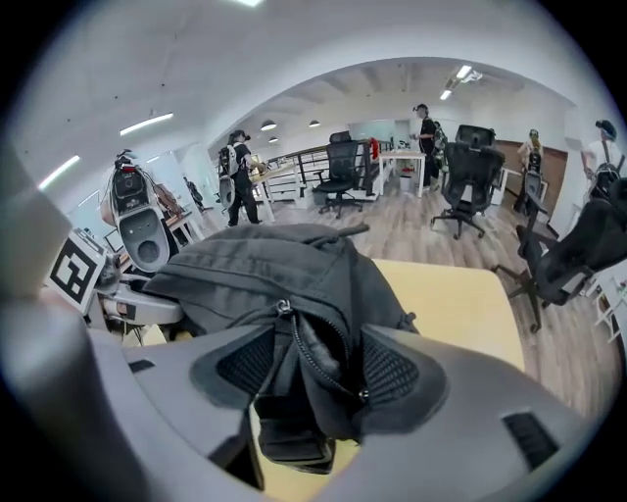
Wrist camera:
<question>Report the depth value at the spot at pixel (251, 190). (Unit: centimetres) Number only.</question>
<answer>198.7</answer>
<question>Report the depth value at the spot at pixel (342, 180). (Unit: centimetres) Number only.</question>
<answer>202.9</answer>
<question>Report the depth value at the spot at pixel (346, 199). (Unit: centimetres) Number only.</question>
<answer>235.6</answer>
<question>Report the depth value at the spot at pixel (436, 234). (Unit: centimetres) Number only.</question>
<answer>136.9</answer>
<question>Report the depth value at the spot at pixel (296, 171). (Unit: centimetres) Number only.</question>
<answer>256.6</answer>
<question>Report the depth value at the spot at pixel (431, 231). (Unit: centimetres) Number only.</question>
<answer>142.4</answer>
